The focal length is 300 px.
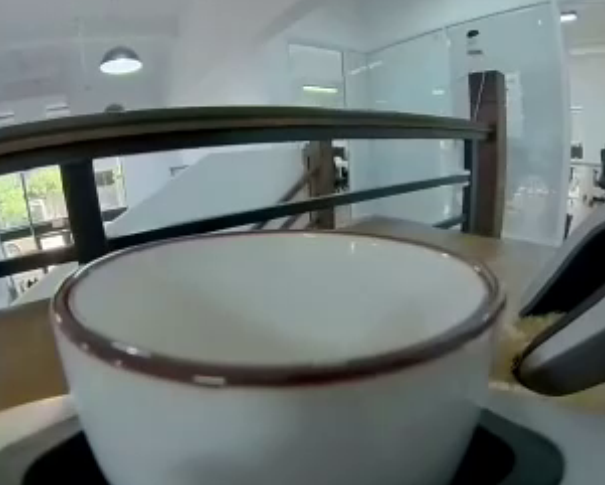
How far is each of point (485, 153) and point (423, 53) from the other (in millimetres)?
2760

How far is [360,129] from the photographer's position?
82.4cm

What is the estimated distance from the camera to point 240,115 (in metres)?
0.605

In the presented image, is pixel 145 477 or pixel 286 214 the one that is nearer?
pixel 145 477

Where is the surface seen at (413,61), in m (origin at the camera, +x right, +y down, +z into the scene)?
(1.428, -2.255, 3.433)

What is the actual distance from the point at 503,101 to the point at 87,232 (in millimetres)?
1833

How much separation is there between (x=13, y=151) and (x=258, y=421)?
1.979 feet

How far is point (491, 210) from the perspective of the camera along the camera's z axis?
1.468m

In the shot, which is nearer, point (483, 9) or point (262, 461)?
point (262, 461)

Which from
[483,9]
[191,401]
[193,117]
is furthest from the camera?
[483,9]

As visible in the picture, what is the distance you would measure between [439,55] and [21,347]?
13.887ft

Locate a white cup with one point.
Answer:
(284, 377)

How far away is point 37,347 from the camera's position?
0.260 m

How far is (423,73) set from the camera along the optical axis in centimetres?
338.8

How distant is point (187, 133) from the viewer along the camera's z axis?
55.0 centimetres

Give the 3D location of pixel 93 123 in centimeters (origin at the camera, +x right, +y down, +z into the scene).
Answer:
(-36.4, -21.2, 44.1)

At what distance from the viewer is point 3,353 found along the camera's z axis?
24.0 centimetres

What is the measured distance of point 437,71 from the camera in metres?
3.259
